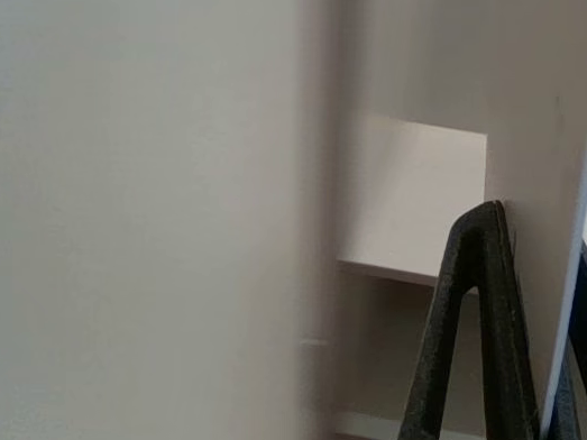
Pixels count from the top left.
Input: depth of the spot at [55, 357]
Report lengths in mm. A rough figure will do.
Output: 409 millimetres
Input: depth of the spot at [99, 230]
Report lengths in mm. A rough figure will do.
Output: 436 millimetres
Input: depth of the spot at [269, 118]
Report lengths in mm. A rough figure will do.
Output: 707 millimetres
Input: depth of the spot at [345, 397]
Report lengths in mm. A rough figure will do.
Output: 1142 millimetres
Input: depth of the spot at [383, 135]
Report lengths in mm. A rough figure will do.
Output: 1090 millimetres
